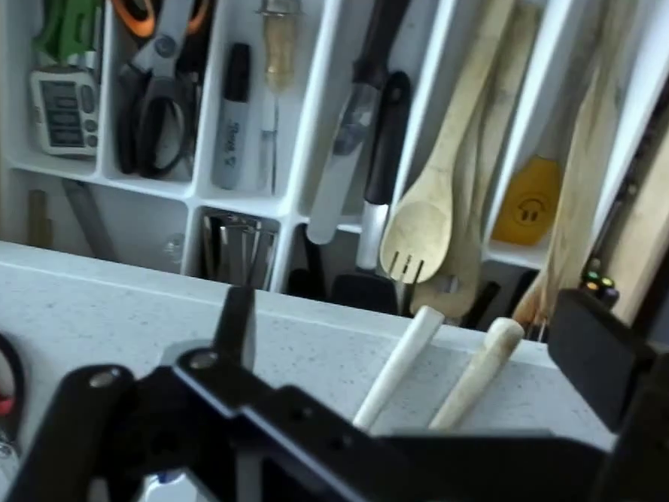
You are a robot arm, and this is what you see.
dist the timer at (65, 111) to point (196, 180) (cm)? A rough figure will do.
14
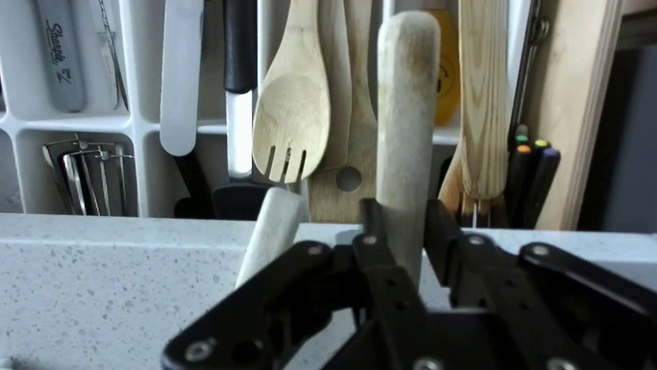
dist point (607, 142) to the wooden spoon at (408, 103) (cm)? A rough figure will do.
19
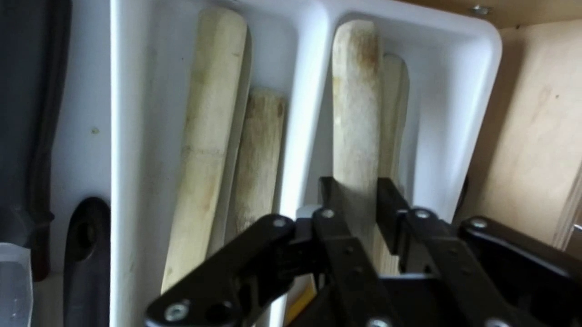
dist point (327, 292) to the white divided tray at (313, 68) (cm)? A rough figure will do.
12
